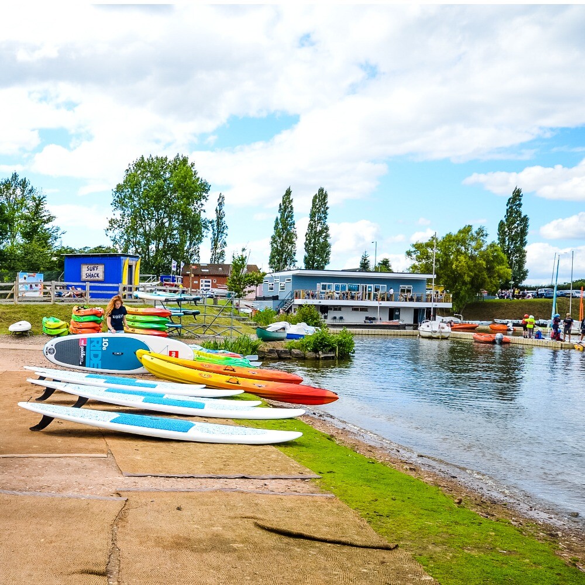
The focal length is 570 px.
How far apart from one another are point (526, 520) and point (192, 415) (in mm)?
6096

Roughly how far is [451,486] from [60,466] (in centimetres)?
596

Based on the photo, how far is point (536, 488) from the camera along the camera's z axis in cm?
1009

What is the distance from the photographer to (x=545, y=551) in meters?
6.54

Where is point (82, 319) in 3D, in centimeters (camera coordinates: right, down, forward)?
(-879, 114, 2402)

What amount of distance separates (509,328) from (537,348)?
40.0 ft

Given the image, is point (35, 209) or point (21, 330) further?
point (35, 209)

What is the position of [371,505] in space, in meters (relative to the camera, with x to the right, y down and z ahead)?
(0.95, 2.57, 6.92)

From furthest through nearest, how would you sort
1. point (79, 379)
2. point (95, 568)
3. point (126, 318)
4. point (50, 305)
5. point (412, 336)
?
1. point (412, 336)
2. point (50, 305)
3. point (126, 318)
4. point (79, 379)
5. point (95, 568)

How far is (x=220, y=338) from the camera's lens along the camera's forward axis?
28.9m

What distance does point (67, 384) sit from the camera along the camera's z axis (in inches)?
432

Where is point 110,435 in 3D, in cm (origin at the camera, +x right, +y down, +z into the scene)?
(-289, 227, 908)

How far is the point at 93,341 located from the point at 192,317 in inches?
827

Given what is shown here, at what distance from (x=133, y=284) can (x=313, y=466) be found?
33344mm

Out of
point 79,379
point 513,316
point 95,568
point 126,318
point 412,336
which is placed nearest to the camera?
point 95,568

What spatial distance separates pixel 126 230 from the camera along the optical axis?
6275 centimetres

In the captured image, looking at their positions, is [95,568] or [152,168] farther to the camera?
[152,168]

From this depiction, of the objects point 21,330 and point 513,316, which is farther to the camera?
point 513,316

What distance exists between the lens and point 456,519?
7.05 m

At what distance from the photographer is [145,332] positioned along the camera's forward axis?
21.5 m

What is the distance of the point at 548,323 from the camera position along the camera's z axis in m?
60.5

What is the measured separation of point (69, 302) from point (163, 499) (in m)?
28.7

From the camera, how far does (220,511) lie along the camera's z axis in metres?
5.88
